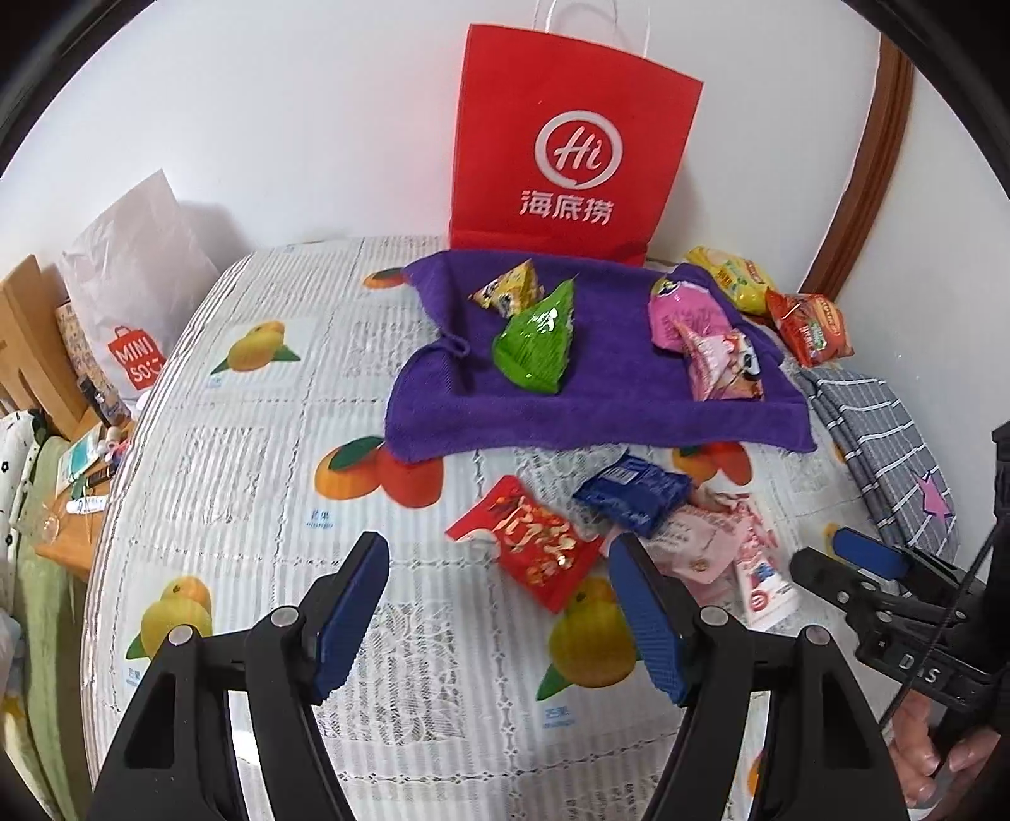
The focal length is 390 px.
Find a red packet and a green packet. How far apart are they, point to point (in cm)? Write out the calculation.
Red packet: pixel (541, 551), depth ≈ 19.9 cm
Green packet: pixel (531, 348), depth ≈ 27.1 cm
Difference across the image ≈ 12.4 cm
Depth difference = 27.1 - 19.9 = 7.2 cm
Total distance = sqrt(difference across the image^2 + depth difference^2) = sqrt(12.4^2 + 7.2^2) = 14.3 cm
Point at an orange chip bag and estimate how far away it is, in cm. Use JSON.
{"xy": [808, 320], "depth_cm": 37.7}
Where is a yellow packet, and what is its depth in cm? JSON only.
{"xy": [742, 278], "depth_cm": 40.8}
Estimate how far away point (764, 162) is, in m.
0.369
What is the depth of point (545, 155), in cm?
28.6
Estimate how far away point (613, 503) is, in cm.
21.6
